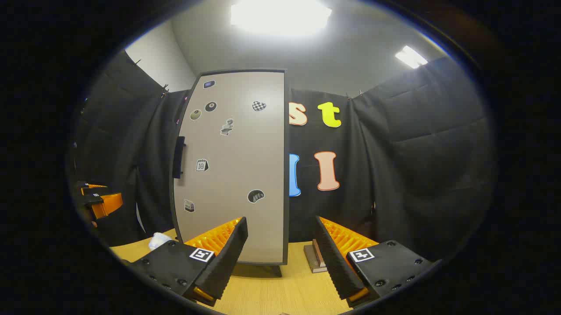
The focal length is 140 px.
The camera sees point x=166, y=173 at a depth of 75 cm.
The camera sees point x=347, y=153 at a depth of 91 cm.
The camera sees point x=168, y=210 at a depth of 68 cm.
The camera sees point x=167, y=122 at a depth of 81 cm.
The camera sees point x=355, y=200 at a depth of 78 cm.
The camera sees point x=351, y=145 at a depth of 87 cm.
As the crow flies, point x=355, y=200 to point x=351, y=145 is 42 cm.
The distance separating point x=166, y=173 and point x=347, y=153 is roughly 130 cm.
